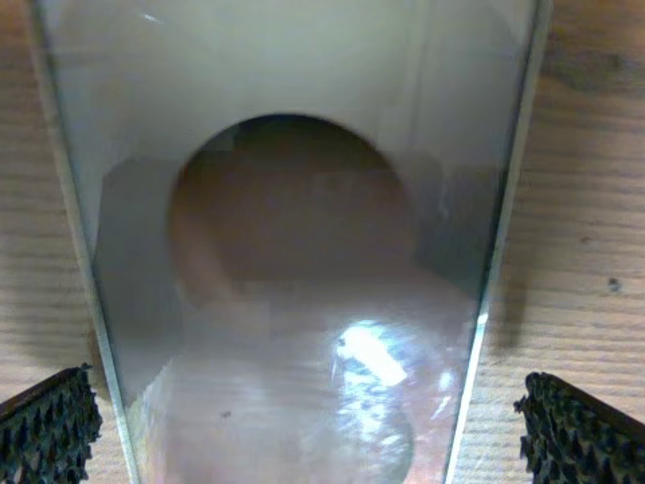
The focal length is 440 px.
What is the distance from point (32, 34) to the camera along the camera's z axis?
0.073 m

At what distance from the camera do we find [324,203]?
0.088m

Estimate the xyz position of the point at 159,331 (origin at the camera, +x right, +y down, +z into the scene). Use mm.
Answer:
(-37, 20, 98)

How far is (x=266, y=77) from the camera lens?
78 millimetres

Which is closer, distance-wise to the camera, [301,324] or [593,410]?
[593,410]

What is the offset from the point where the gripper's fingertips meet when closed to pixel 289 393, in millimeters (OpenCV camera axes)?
(-7, 3, 12)

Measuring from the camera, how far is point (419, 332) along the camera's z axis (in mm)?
102

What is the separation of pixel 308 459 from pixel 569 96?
0.105m

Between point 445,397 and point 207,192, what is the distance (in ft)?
0.251

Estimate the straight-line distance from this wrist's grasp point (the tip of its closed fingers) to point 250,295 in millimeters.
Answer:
26

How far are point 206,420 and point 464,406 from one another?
0.216ft

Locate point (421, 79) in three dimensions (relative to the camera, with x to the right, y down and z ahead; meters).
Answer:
(0.018, -0.030, 0.080)

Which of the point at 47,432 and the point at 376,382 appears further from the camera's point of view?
the point at 376,382

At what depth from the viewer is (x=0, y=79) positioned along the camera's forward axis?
0.076 meters

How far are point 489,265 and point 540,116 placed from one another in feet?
0.106

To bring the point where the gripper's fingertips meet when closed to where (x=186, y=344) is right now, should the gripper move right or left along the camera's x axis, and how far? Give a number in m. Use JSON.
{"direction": "left", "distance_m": 0.030}

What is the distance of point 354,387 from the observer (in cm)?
10.8

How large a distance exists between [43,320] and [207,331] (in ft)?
0.118

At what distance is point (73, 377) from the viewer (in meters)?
0.089

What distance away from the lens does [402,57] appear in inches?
3.07

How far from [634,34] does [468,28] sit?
3.1 cm

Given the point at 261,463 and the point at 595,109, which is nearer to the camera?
the point at 595,109

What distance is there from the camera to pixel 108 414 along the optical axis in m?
0.107

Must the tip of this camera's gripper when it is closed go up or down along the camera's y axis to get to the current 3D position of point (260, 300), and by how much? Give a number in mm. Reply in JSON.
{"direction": "up", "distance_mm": 21}

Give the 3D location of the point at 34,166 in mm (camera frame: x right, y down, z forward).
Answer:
(-55, -14, 82)
